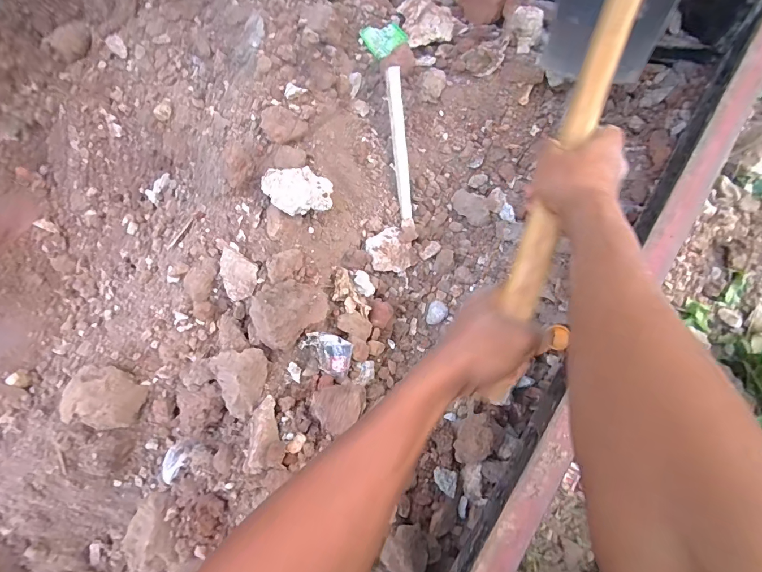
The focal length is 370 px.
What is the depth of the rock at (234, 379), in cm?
56.7
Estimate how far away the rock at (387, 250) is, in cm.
71.7
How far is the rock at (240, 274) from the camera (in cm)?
61.5
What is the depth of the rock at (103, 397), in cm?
59.1
